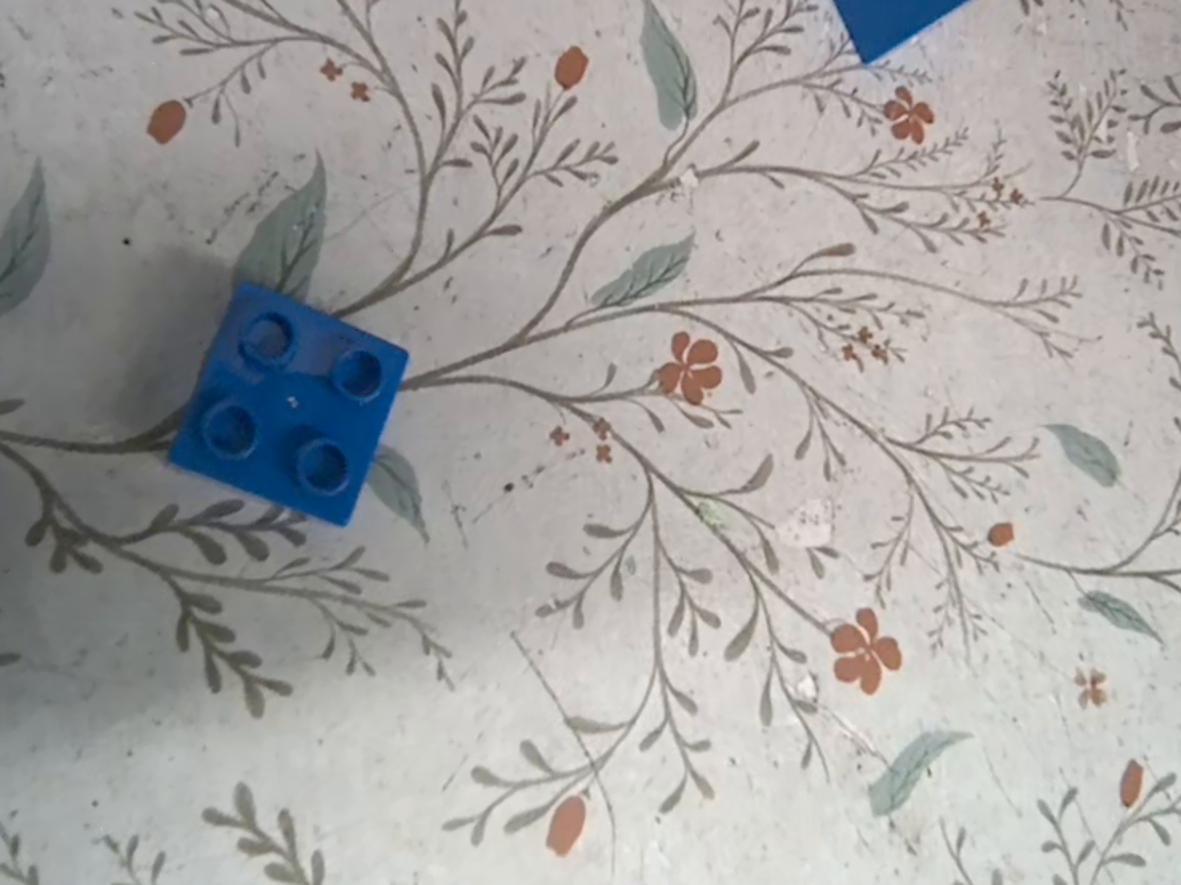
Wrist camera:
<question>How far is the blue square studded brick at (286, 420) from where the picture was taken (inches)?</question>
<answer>7.2 in.</answer>
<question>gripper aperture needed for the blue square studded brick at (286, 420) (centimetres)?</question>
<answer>3.1 cm.</answer>
